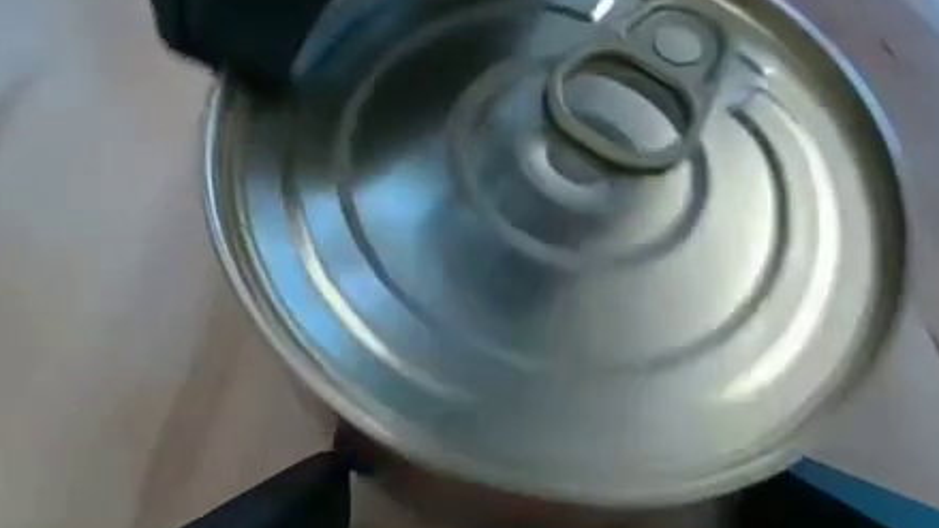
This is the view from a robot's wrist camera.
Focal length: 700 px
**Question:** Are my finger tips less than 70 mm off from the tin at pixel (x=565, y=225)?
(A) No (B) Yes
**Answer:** (B) Yes

